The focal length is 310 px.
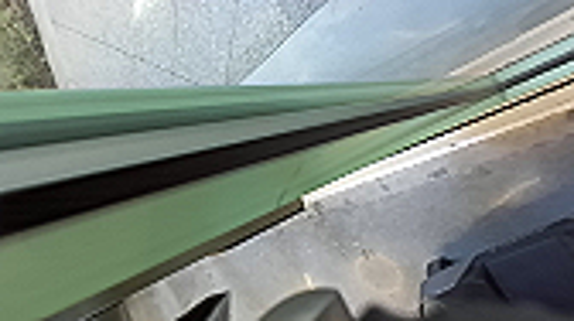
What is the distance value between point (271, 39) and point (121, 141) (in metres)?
1.05

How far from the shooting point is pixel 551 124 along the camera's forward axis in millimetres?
818

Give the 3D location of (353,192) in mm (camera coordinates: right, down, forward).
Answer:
(279, 135, 1277)

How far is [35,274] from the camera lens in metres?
0.13

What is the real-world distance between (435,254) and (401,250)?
126 millimetres

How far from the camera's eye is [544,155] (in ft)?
2.76

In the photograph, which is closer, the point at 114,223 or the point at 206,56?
the point at 114,223

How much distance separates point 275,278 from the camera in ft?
5.73

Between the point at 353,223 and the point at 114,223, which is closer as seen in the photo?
the point at 114,223

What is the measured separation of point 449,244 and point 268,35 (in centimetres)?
96.9

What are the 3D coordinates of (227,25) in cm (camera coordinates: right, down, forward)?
(-22.4, -51.5, 117.4)

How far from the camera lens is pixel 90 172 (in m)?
0.14

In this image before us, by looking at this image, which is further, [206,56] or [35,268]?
[206,56]

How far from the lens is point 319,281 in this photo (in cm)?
151.4

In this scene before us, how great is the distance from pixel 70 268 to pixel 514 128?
105.3cm

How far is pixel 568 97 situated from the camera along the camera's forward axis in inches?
30.93

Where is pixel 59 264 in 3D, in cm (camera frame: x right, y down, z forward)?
(-10.2, 4.7, 13.9)

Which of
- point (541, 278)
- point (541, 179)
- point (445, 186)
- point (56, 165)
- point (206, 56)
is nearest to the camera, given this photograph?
point (56, 165)

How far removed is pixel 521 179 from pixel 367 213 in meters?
0.53

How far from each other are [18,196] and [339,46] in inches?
39.26

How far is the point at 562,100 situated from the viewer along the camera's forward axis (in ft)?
2.61

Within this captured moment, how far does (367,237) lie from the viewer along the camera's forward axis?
1.28 metres

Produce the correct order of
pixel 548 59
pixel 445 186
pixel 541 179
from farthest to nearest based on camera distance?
pixel 445 186, pixel 541 179, pixel 548 59
